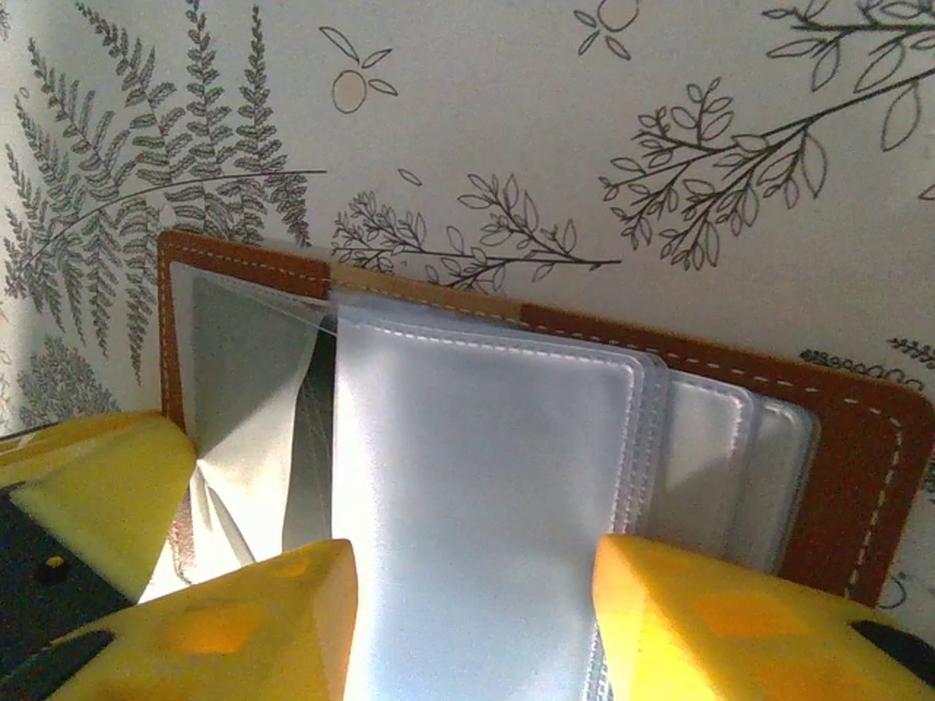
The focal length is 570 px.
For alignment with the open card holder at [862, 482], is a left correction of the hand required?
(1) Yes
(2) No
(2) No
